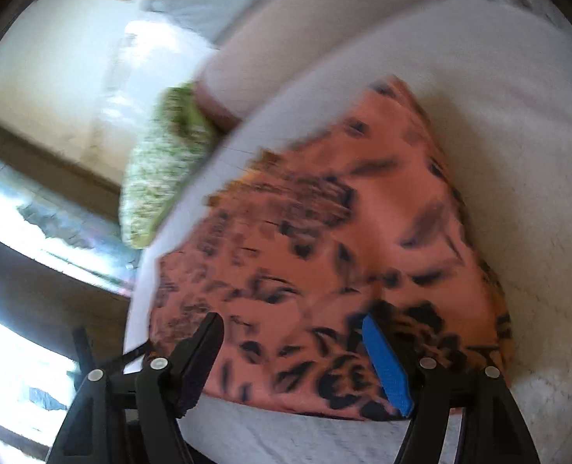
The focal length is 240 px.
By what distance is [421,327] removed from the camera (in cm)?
10.1

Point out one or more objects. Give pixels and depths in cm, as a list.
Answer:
- cloth [325, 229]: 18.3 cm

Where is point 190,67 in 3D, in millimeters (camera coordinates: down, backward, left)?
(-654, -723, 372)

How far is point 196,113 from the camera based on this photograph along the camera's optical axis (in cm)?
66.9

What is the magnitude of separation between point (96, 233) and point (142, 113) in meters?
0.691

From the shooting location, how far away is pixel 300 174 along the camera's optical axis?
239mm

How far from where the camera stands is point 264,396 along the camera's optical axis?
14.1cm

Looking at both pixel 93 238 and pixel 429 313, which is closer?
pixel 429 313

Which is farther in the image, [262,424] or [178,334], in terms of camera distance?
[178,334]

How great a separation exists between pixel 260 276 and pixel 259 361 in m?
0.080

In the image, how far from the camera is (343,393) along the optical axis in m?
0.106

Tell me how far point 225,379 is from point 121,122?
131.6 centimetres

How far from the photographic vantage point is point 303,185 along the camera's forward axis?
22.7 centimetres

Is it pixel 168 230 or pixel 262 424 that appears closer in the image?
pixel 262 424

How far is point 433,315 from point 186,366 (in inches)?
4.50

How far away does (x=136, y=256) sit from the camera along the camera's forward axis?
1.182 m

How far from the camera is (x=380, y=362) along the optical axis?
8.1 centimetres

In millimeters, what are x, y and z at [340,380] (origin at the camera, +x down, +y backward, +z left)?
(83, -113, -31)
